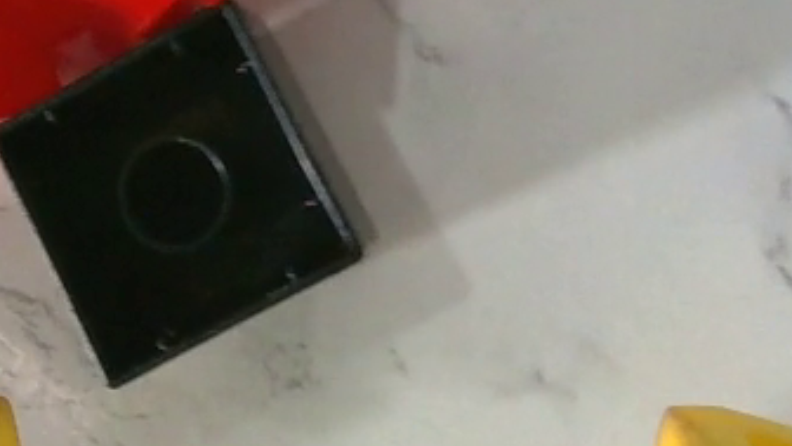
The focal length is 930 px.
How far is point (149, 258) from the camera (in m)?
0.10
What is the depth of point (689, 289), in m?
0.11
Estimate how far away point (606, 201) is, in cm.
11.6
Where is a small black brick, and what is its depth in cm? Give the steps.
Position in the image: (180, 192)
Endpoints: (109, 67), (239, 318)
Apparent span = √((239 - 109)² + (318 - 67)²) = 283 px
True span ≈ 3.0 cm
Depth = focal length × true span / apparent span = 930 × 3.0 / 283 = 9.9 cm
